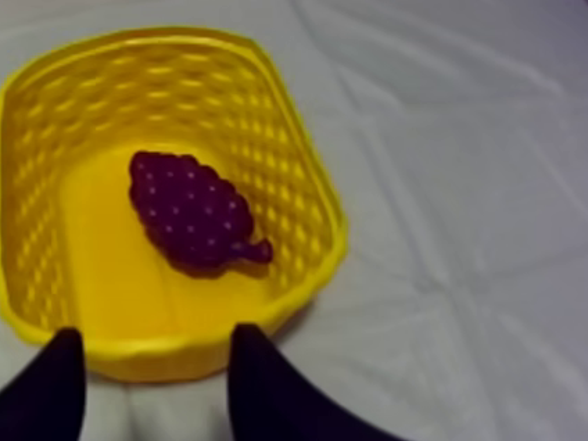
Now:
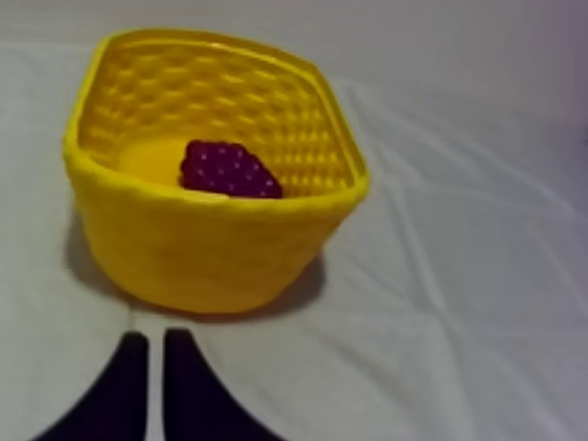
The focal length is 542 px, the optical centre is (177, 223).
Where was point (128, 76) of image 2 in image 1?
[39, 113]
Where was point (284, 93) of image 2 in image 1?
[224, 73]
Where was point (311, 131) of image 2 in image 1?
[264, 122]
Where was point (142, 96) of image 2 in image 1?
[62, 122]
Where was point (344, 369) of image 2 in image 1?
[352, 390]
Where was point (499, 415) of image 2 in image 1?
[514, 388]
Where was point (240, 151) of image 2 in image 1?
[191, 170]
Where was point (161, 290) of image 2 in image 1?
[150, 376]
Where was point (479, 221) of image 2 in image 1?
[466, 142]
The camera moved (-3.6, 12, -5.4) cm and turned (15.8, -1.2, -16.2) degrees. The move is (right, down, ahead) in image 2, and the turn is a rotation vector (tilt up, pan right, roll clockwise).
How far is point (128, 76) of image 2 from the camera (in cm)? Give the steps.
In image 1: (39, 113)
Lens distortion: too large to triangulate
Depth ≈ 42.5 cm
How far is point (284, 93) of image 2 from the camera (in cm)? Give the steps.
In image 1: (224, 73)
Lens distortion: small
With the camera's turn undone = (224, 73) rotated by (-15.8, 1.2, 16.2) degrees = (252, 244)
Parallax in y = 244 - 93 = 151 px
Pixels from centre = 244 - 223 = 21 px
Depth = (focal length * move down - pixels from centre * move ahead) / parallax = (542 * 12 - 21 * (-5.4)) / 151 = (6504 - (-113.4)) / 151 = 6617.4 / 151 = 43.8 cm
